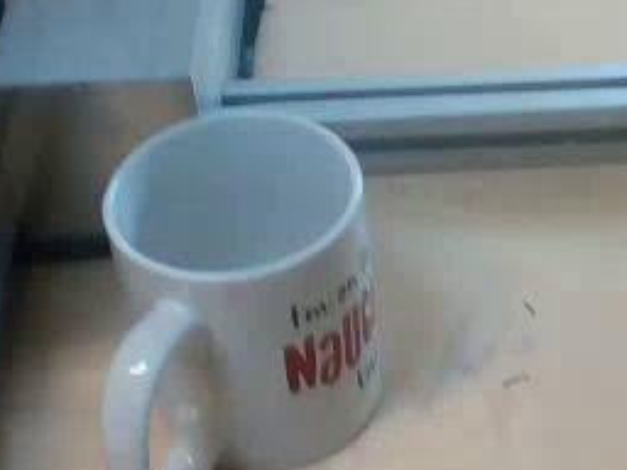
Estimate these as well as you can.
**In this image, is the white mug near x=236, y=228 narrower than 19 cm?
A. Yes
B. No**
A

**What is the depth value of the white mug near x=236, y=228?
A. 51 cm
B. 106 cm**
A

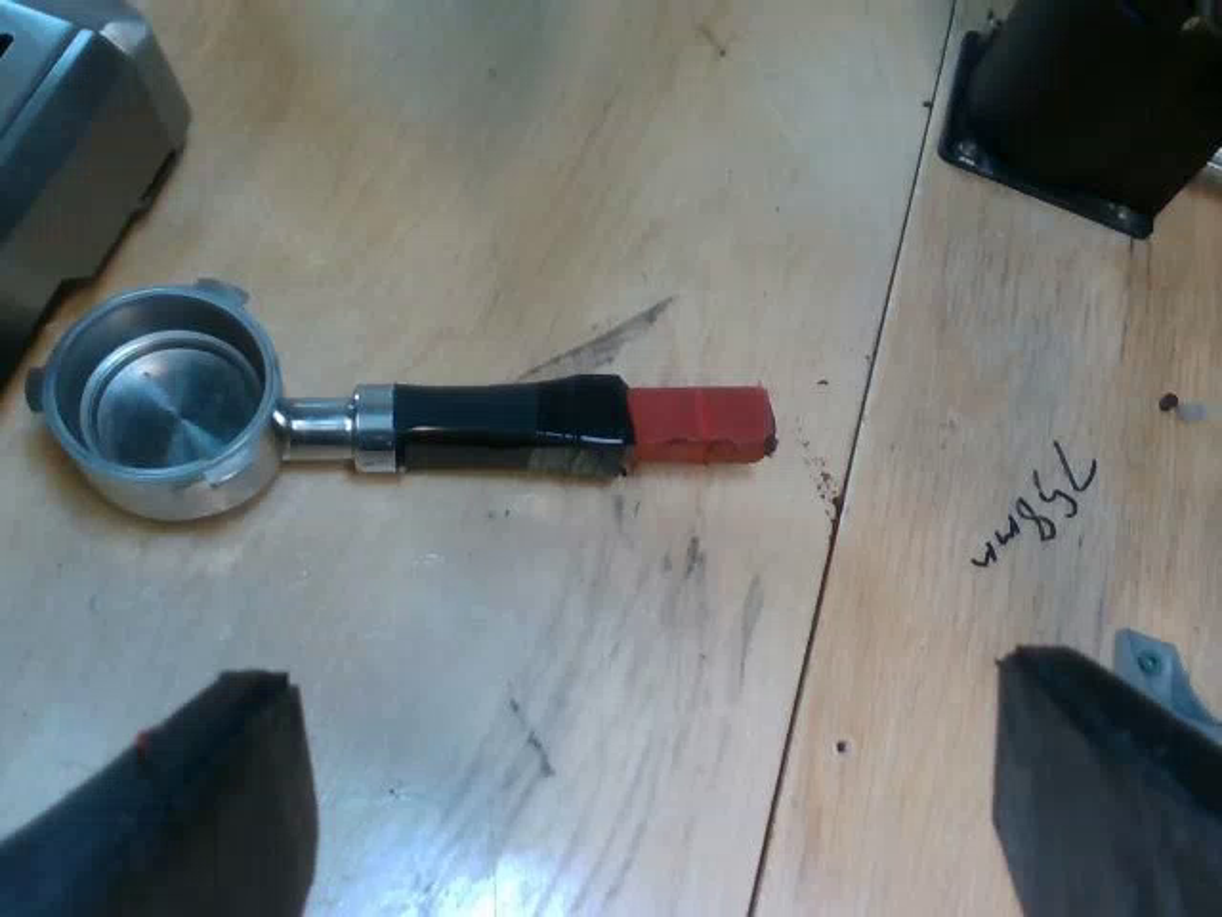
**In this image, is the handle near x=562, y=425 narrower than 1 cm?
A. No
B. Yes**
A

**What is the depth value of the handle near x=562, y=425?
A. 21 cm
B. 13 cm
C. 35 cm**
C

